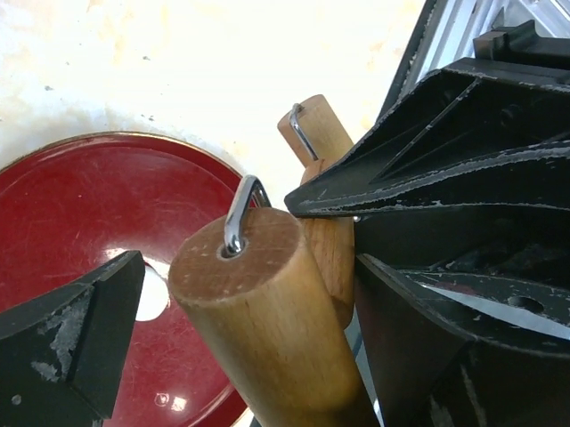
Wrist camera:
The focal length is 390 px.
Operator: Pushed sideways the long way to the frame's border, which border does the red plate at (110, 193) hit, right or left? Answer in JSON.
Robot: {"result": "right"}
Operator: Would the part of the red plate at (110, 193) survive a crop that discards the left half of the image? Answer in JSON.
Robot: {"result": "no"}
